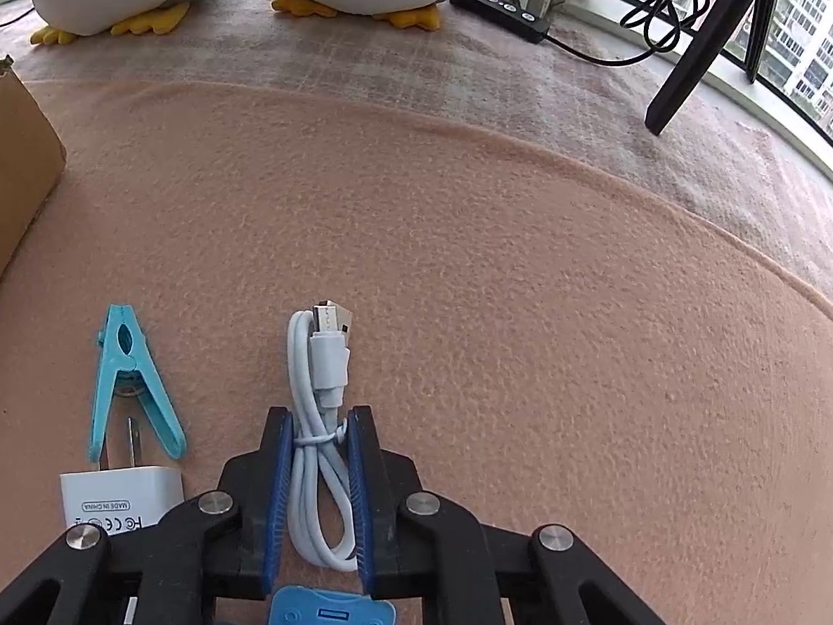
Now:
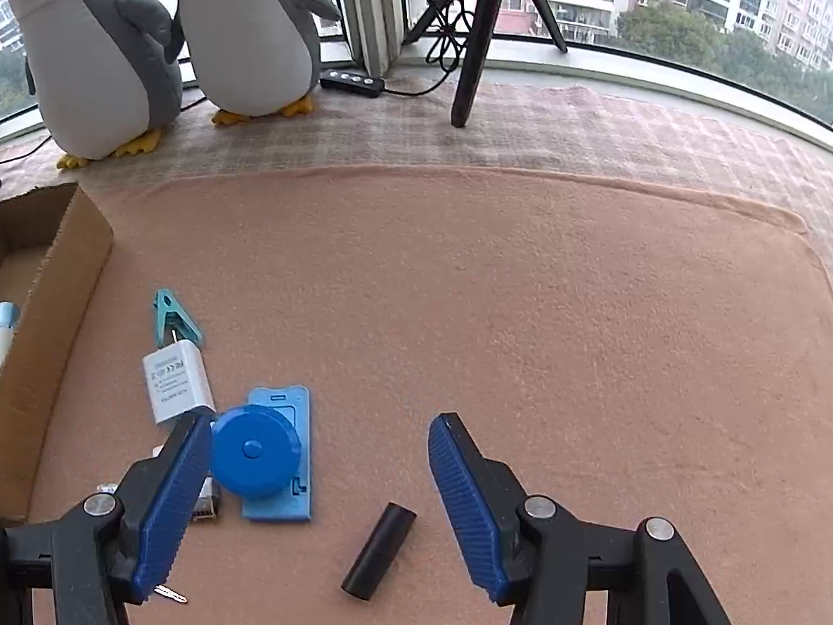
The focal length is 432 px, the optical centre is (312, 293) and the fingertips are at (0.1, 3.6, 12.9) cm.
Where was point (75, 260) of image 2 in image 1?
out of view
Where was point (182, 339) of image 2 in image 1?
[145, 455]
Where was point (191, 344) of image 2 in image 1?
[162, 469]
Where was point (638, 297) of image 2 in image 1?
[811, 475]
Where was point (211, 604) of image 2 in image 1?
out of view
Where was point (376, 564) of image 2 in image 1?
out of view
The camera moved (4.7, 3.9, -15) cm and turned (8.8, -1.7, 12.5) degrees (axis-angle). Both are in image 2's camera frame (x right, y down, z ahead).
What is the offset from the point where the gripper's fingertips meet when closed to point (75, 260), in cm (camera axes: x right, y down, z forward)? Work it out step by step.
Same point in image 1: out of view, so can't triangulate
Estimated depth ~ 28.9 cm
Right of the camera ~ -17.9 cm
Down from the camera ~ -2.5 cm
From the fingertips = (right, down, depth) - fingertips = (-17.9, -2.5, 28.9) - (0.1, 3.6, 12.9) = (-18.0, -6.1, 16.0) cm
Would closing now pinch that exact spot? no
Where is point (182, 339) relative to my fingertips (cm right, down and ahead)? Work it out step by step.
Same point in image 1: (145, 455)
Lens distortion: noticeable, but triangulation still works here
With the camera's turn undone = (145, 455) rotated by (-8.8, 1.7, -12.5) degrees = (196, 568)
Parallax in y = 568 - 339 = 229 px
Pixels from centre = 568 - 293 = 275 px
Depth = (focal length * move down - pixels from centre * move ahead) / parallax = (432 * 3.9 - 275 * (-15)) / 229 = (1684.8 - (-4125)) / 229 = 5809.8 / 229 = 25.4 cm
Right of the camera ~ -7.9 cm
Down from the camera ~ 2.8 cm
From the fingertips = (right, down, depth) - fingertips = (-7.9, 2.8, 25.4) - (0.1, 3.6, 12.9) = (-8.0, -0.8, 12.5) cm
Would closing now pinch that exact spot? no
